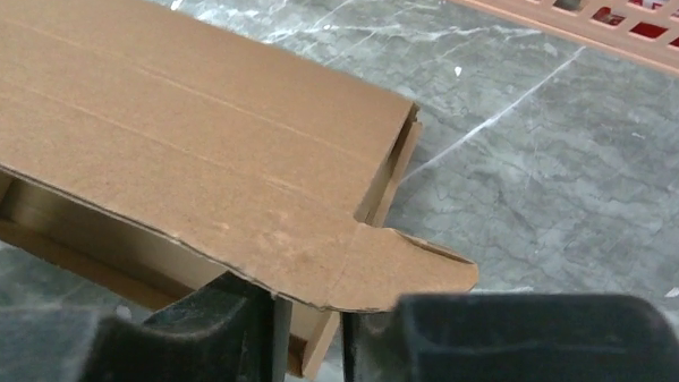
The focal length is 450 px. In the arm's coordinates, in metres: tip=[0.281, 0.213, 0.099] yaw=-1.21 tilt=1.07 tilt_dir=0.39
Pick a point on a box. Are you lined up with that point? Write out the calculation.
Box: pixel (155, 151)
Where the gripper would land if lowered straight down: (324, 229)
Error right in the picture ≈ -0.040 m
Error up in the picture ≈ 0.017 m
Picture right, in the arm's axes = (cos(yaw), sin(yaw)) = (cos(-1.21), sin(-1.21)) = (0.353, -0.936)
Picture up, in the arm's axes = (-sin(yaw), cos(yaw)) = (0.936, 0.353)
Move = error right · picture right + error up · picture up = -0.040 · (0.353, -0.936) + 0.017 · (0.936, 0.353) = (0.002, 0.043) m
Goal = tip + move = (0.281, 0.213) + (0.002, 0.043) = (0.283, 0.256) m
Length of the move = √(0.002² + 0.043²) = 0.043 m
Lined up (within 0.02 m)? 0.043 ≥ 0.02, so no
